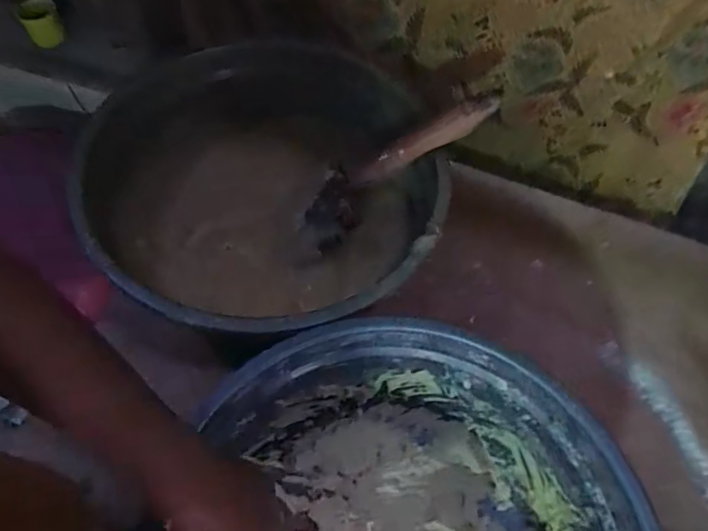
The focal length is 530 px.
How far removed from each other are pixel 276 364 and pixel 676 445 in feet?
1.576

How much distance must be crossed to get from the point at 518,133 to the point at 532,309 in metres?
0.278

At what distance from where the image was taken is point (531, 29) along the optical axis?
2.214 feet

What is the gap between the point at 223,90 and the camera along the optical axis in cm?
74.5

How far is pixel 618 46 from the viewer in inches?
25.62

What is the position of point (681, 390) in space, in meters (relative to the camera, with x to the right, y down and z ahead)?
(0.398, 0.151, 0.642)

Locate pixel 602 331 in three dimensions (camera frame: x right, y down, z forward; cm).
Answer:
(32.6, 8.6, 69.5)

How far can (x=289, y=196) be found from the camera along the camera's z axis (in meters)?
0.701

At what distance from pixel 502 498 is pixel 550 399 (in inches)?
6.73

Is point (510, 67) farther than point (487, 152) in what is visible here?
No

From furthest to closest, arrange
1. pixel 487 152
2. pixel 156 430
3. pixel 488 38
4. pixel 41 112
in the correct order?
pixel 41 112 → pixel 487 152 → pixel 488 38 → pixel 156 430

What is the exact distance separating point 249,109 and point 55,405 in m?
0.521

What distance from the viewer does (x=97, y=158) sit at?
2.398ft

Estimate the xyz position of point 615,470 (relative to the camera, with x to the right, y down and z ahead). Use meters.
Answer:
(0.221, 0.174, 0.449)

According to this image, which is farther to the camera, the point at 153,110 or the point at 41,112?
the point at 41,112

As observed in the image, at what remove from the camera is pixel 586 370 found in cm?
67.0

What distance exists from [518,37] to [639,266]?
35.3cm

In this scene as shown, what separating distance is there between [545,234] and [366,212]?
0.292 metres

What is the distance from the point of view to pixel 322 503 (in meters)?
0.457

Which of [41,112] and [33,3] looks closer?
[33,3]

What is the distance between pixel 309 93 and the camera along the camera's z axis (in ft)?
2.520

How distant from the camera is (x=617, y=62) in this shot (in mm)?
668

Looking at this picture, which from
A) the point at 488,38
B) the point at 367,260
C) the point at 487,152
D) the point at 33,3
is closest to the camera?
the point at 367,260
